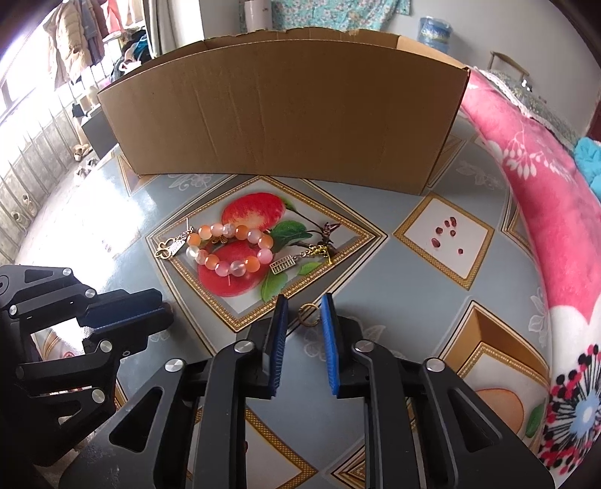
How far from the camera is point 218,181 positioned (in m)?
0.185

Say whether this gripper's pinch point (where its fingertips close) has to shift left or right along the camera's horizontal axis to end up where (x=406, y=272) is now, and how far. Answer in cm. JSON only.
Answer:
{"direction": "right", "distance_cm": 6.1}

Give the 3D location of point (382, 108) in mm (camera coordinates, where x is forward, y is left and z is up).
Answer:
(115, -45, 83)

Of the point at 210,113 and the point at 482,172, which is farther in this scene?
the point at 482,172

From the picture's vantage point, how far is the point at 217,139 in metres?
0.155

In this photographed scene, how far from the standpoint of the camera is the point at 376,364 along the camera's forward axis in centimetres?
6.7

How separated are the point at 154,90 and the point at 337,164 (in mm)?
154

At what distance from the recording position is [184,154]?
0.562ft

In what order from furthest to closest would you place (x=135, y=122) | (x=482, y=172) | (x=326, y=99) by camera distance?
(x=482, y=172) → (x=135, y=122) → (x=326, y=99)

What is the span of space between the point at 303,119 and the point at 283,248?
8.5cm

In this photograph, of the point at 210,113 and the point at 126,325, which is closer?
the point at 126,325

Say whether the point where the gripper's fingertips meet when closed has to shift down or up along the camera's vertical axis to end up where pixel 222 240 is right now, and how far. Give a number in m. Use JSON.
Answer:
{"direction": "up", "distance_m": 0.041}

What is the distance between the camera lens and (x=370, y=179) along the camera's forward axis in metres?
0.169

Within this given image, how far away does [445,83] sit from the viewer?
88 millimetres

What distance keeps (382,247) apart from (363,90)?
99mm

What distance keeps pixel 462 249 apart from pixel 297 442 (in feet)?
0.528

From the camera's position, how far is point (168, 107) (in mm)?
127

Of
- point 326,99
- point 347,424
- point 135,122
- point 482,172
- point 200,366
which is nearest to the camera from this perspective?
point 200,366

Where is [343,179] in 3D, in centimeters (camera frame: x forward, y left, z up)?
(17.4, -2.9, 5.3)

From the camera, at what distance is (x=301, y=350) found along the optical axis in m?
0.114

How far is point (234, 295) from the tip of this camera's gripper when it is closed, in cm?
4.5

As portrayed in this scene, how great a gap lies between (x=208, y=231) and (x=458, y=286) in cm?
17.1

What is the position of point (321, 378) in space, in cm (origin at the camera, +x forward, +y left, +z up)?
(10.5, -0.8, -6.7)

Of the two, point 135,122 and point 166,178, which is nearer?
point 135,122

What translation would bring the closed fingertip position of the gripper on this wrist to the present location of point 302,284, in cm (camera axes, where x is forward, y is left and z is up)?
(0.5, 0.4, 1.5)

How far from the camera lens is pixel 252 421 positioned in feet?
0.299

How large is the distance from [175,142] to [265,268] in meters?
0.135
